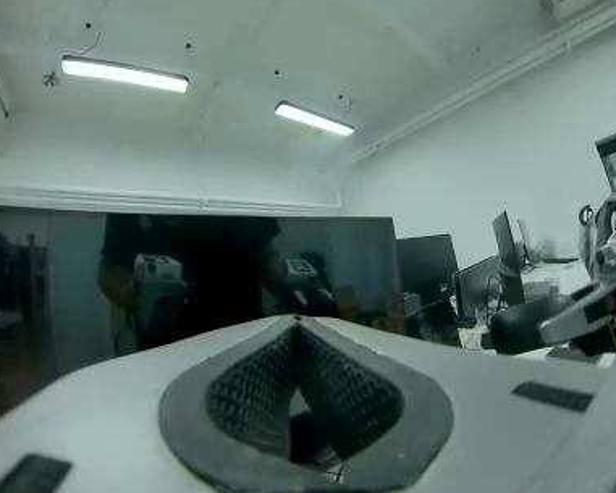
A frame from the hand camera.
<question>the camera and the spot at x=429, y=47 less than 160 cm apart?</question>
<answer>no</answer>
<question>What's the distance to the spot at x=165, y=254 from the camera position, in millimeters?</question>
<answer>246 mm</answer>
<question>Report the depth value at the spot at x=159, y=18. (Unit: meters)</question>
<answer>1.444 m</answer>
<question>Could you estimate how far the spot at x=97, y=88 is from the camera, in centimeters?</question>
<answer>198.3 cm</answer>
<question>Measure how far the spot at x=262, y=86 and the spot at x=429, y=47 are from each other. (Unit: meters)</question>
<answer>2.208 m</answer>
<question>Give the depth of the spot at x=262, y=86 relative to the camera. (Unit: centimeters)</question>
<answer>268.9 cm</answer>
